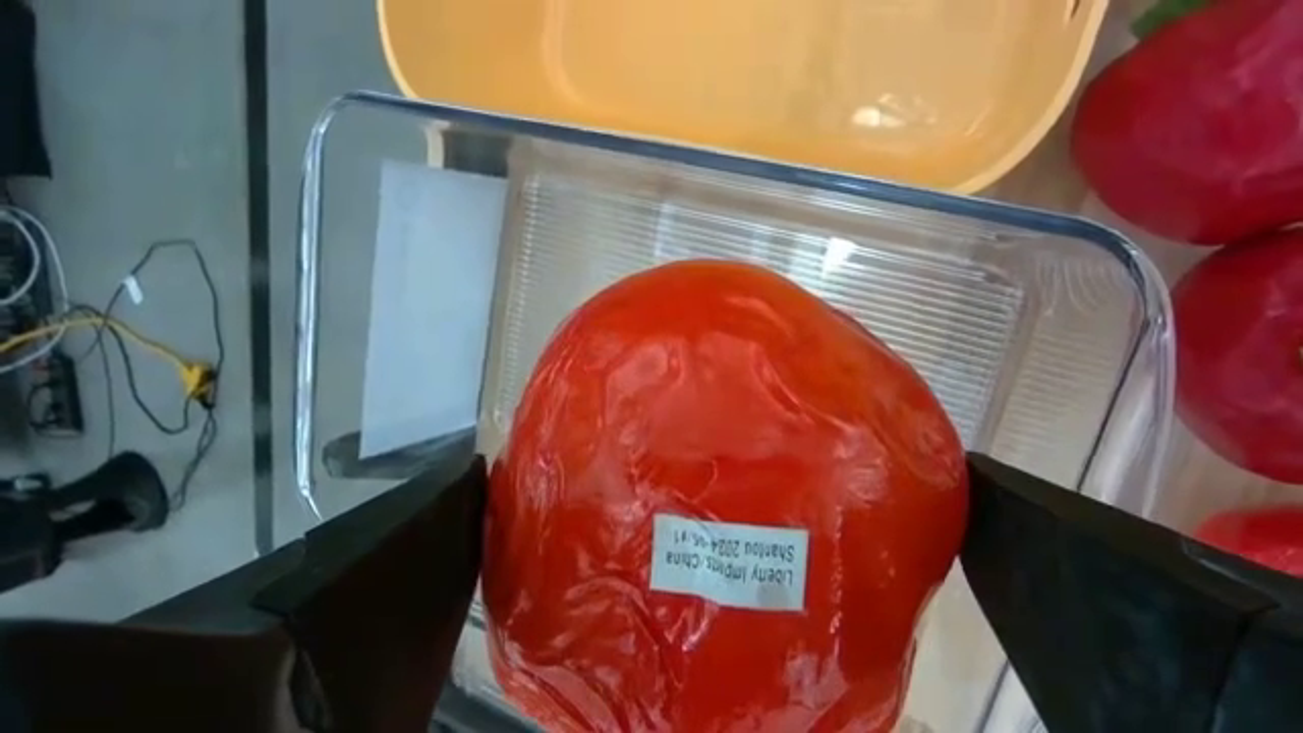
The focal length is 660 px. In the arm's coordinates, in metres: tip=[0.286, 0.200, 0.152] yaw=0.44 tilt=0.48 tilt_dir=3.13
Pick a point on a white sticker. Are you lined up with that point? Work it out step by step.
White sticker: pixel (729, 560)
Spot straight below the gripper: (718, 488)
Offset right in the picture ≈ 0.011 m
Offset up in the picture ≈ 0.000 m
Picture right, in the arm's axes = (cos(yaw), sin(yaw)) = (cos(0.44), sin(0.44)) = (0.905, 0.426)
Picture up, in the arm's axes = (-sin(yaw), cos(yaw)) = (-0.426, 0.905)
Move = offset right × picture right + offset up × picture up = 0.011 × (0.905, 0.426) + 0.000 × (-0.426, 0.905) = (0.010, 0.005) m
Target = tip + move = (0.286, 0.200) + (0.010, 0.005) = (0.296, 0.205) m
Distance to move = √(0.010² + 0.005²) = 0.011 m
Lined up (within 0.02 m)? 0.011 < 0.02, so yes
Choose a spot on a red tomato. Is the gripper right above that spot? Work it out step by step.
Red tomato: pixel (723, 489)
Spot straight below the gripper: (718, 488)
Offset right in the picture ≈ 0.010 m
Offset up in the picture ≈ 0.009 m
Picture right, in the arm's axes = (cos(yaw), sin(yaw)) = (cos(0.44), sin(0.44)) = (0.905, 0.426)
Picture up, in the arm's axes = (-sin(yaw), cos(yaw)) = (-0.426, 0.905)
Move = offset right × picture right + offset up × picture up = 0.010 × (0.905, 0.426) + 0.009 × (-0.426, 0.905) = (0.005, 0.012) m
Target = tip + move = (0.286, 0.200) + (0.005, 0.012) = (0.291, 0.212) m
Distance to move = √(0.005² + 0.012²) = 0.013 m
Lined up (within 0.02 m)? 0.013 < 0.02, so yes
